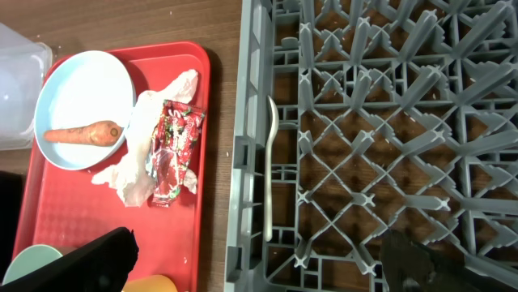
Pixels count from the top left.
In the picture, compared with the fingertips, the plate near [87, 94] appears higher.
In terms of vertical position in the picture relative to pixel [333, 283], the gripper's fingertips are further up.
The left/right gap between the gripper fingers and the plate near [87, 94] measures 27 cm to the left.
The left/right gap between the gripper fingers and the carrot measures 21 cm to the left.
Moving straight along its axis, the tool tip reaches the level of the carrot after 25 cm.
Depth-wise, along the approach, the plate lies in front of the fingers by 34 cm.
